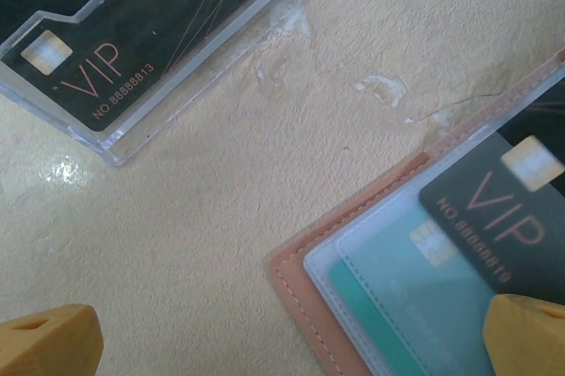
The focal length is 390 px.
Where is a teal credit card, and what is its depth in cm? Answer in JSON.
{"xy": [419, 299], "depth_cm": 9.8}
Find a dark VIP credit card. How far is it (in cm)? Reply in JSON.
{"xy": [521, 204], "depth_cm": 9.6}
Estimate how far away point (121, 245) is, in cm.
13.0
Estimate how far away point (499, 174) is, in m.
0.099
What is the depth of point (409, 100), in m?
0.119
